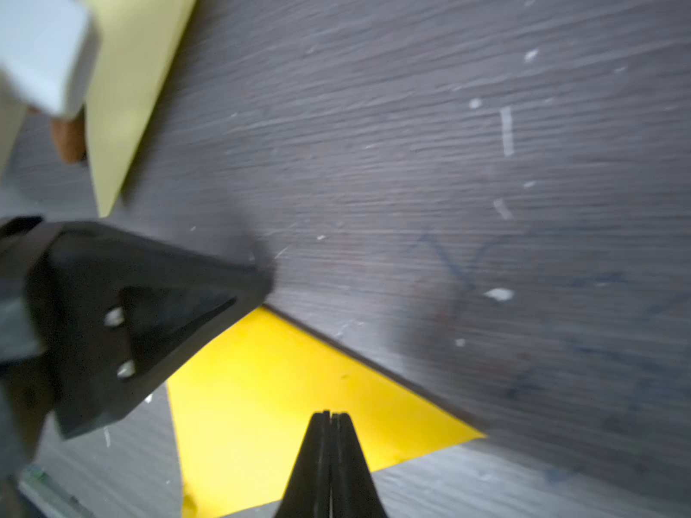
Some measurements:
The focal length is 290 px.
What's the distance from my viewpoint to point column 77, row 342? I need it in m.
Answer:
I'd estimate 0.092 metres.
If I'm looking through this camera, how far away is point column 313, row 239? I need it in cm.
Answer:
Its depth is about 14.5 centimetres.
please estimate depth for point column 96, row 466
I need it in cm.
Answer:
It's 24.0 centimetres away.
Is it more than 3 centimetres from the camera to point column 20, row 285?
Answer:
Yes
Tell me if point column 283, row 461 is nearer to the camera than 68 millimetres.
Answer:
No
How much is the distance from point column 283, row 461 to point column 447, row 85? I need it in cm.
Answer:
Roughly 18.4 centimetres.
